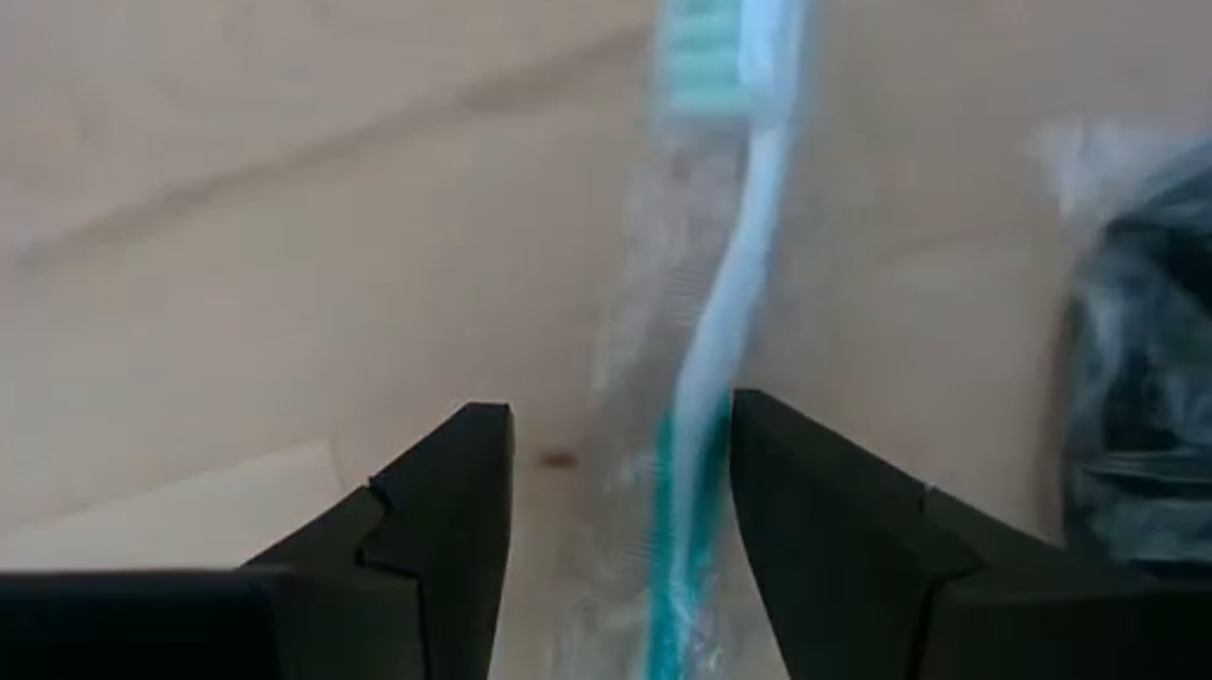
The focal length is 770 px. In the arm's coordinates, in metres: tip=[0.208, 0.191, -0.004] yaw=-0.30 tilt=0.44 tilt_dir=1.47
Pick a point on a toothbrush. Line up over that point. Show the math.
Toothbrush: at (751, 234)
Going straight down, the gripper lands at: (618, 409)
Gap right in the image ≈ 0.021 m
Gap up in the image ≈ 0.027 m
Image right, in the arm's axes = (cos(yaw), sin(yaw)) = (cos(-0.30), sin(-0.30)) = (0.955, -0.296)
Image up, in the arm's axes = (-sin(yaw), cos(yaw)) = (0.296, 0.955)
Move = gap right · image right + gap up · image up = 0.021 · (0.955, -0.296) + 0.027 · (0.296, 0.955) = (0.028, 0.020) m
New position = tip + move = (0.208, 0.191) + (0.028, 0.020) = (0.236, 0.211) m
Distance to move = √(0.028² + 0.020²) = 0.034 m
Lined up before the move (within 0.02 m)? 0.034 ≥ 0.02, so no
